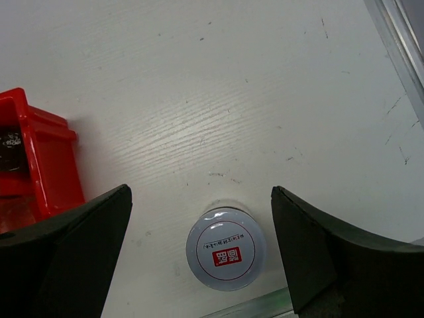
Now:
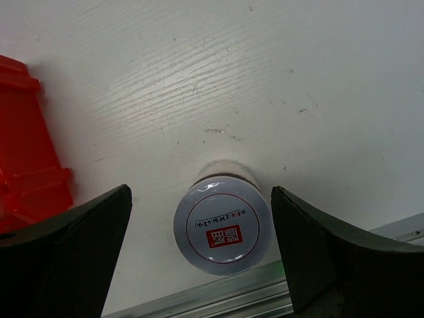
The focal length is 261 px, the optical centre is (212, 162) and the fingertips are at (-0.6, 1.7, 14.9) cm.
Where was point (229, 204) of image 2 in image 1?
[231, 229]
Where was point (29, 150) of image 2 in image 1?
[64, 187]
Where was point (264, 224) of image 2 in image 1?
[258, 247]
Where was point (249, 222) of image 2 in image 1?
[247, 245]
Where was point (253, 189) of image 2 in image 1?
[250, 218]
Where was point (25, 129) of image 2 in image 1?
[62, 171]
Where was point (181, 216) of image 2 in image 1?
[192, 240]
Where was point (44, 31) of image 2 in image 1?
[84, 95]
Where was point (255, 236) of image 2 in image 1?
[251, 256]
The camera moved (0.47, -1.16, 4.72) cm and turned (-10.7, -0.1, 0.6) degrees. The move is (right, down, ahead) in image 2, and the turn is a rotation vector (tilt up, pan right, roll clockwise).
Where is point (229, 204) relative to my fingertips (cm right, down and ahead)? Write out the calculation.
Same point in image 1: (231, 229)
Lens distortion: small
Corrected for the turn = (231, 229) rotated by (10.7, 0.1, -0.6) degrees = (231, 179)
Parallax in y = 179 - 204 = -25 px
Pixels from centre = 179 - 162 = 17 px
Depth = (focal length · move down - pixels from centre · move ahead) / parallax = (261 · (-1.16) - 17 · 4.72) / (-25) = (-302.76 - 80.24) / (-25) = -383 / (-25) = 15.3 cm
Right of the camera = (x - centre x) · depth / focal length = (229 - 212) · 15.3 / 261 = 1.0 cm
Down from the camera = (y - centre y) · depth / focal length = (204 - 162) · 15.3 / 261 = 2.5 cm
Offset = (right, down, depth) - fingertips = (1.0, 2.5, 15.3) - (-0.6, 1.7, 14.9) = (1.6, 0.8, 0.4) cm
Would the fingertips close on that exact spot? yes
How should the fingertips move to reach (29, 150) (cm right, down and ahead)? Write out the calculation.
Same point in image 1: (64, 187)
Lens distortion: small
Corrected for the turn = (64, 187) rotated by (10.7, 0.1, -0.6) degrees = (65, 140)
Parallax in x = 65 - 29 = 36 px
Pixels from centre = 65 - 212 = -147 px
Depth = (focal length · move right - pixels from centre · move ahead) / parallax = (261 · 0.47 - (-147) · 4.72) / 36 = (122.67 - (-693.84)) / 36 = 816.51 / 36 = 22.7 cm
Right of the camera ≈ -16.2 cm
Down from the camera ≈ -1.1 cm
Offset = (right, down, depth) - fingertips = (-16.2, -1.1, 22.7) - (-0.6, 1.7, 14.9) = (-15.6, -2.8, 7.8) cm
Would the fingertips close on that exact spot? no
